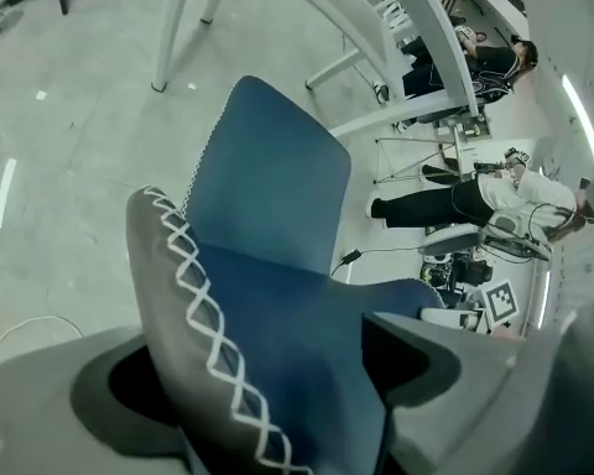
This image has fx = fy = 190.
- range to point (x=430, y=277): 2.43 m.
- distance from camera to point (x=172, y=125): 0.54 m.
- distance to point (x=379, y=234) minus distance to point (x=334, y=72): 0.76 m.
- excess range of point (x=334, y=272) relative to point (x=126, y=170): 0.76 m.
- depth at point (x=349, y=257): 1.20 m.
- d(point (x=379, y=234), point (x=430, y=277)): 1.60 m.
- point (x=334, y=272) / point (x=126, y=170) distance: 1.21 m.
